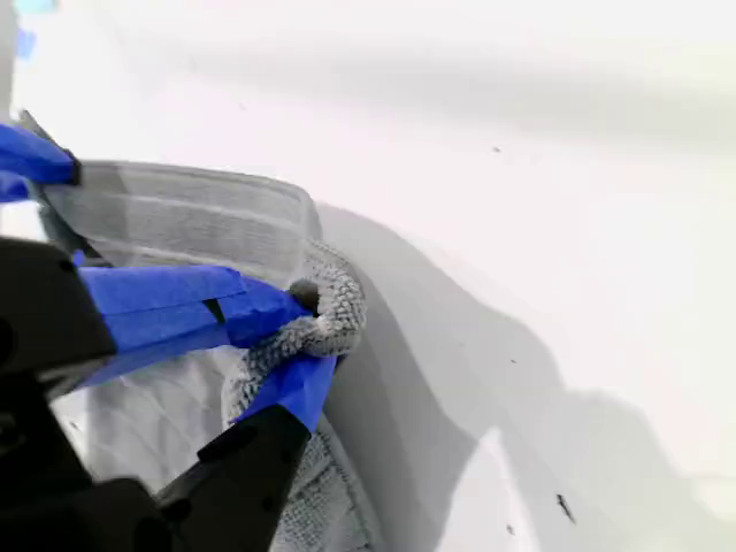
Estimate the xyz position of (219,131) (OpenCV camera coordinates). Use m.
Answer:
(-0.067, -0.063, 0.229)

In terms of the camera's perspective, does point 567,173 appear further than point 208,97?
No

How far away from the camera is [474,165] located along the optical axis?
0.168m

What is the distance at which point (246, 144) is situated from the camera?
0.722ft

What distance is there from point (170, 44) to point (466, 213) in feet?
0.568

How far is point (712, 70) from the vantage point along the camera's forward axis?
13.3 cm

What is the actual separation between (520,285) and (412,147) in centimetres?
6.0

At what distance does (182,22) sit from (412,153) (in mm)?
142

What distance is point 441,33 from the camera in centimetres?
17.3

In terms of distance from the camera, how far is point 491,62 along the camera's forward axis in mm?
164

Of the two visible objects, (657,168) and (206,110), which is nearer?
(657,168)

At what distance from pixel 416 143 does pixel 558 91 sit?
0.047m

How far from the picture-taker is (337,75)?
7.67 inches

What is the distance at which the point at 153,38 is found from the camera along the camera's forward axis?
0.837 feet

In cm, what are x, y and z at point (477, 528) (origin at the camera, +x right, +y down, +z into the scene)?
(3.4, 8.2, 16.9)

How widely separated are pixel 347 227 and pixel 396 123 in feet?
0.134

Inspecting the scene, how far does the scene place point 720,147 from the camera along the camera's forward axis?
0.133 metres

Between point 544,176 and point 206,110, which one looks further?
point 206,110

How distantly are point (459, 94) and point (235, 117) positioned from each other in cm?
10.3

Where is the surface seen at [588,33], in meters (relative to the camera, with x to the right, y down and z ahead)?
(0.062, -0.069, 0.149)

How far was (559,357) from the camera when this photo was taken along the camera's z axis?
155mm
